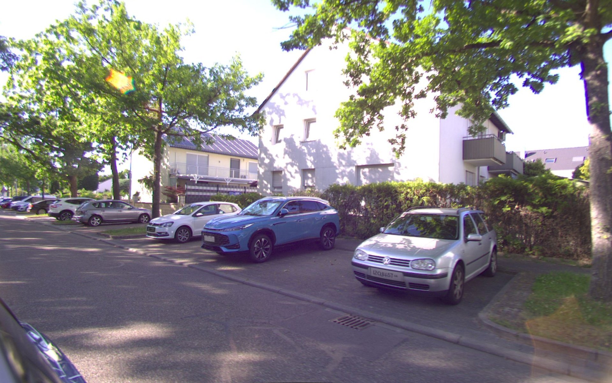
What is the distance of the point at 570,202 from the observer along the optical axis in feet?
27.8

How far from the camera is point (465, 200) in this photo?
32.4 feet

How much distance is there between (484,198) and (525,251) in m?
1.73

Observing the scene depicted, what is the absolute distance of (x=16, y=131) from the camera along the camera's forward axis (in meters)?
26.2

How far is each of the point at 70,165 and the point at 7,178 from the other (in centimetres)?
2014

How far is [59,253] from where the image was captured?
9.15 meters

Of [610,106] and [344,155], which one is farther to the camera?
[344,155]

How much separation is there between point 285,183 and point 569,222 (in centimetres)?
1300

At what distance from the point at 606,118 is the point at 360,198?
24.6 feet

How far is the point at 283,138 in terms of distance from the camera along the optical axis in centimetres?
1864

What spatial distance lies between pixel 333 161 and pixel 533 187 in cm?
920

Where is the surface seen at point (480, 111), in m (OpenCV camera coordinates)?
(5.23, -2.25, 9.29)

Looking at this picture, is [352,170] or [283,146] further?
[283,146]

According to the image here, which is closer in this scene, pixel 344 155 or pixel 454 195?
pixel 454 195

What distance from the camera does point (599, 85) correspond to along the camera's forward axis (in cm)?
478

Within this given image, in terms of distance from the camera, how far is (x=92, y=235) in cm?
1428

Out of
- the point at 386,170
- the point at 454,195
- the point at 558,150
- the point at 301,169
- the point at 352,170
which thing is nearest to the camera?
the point at 454,195

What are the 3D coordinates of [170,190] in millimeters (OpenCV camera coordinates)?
(-10556, -26, 25613)

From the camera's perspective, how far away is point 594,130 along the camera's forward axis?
188 inches

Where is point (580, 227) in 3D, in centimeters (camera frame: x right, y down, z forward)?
(690, 90, 785)

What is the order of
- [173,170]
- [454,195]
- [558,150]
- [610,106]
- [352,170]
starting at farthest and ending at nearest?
1. [558,150]
2. [173,170]
3. [352,170]
4. [454,195]
5. [610,106]

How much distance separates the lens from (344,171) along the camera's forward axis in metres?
15.9

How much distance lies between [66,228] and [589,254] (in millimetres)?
22613
